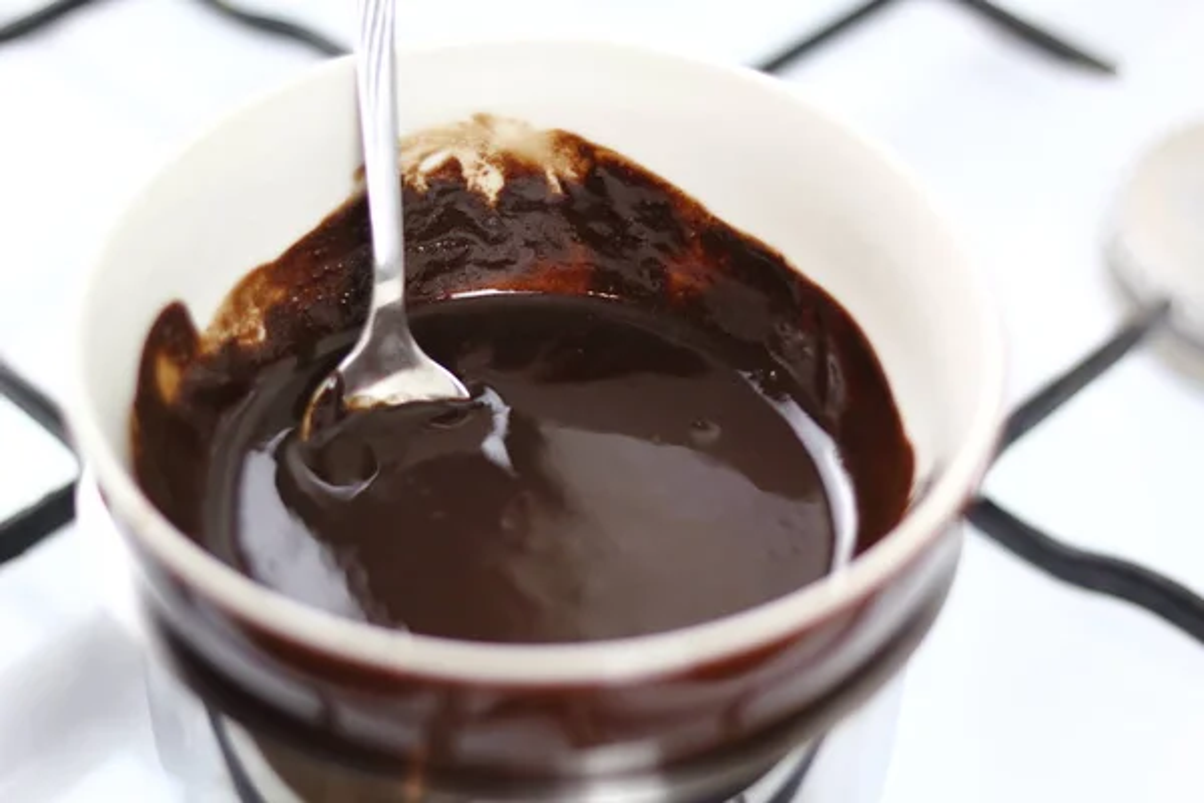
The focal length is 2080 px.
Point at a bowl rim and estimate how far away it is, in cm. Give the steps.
Location: (556, 657)
Edge pixels: (123, 528), (990, 448)
Span in the image = sqrt((990 - 123)^2 + (528 - 448)^2) = 871 px
Real span: about 13.0 cm
Depth = focal length * real span / span in the image = 2080 * 13.0 / 871 = 31.0 cm
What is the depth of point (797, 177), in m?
0.406
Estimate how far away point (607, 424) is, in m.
0.419
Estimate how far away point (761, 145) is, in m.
0.408
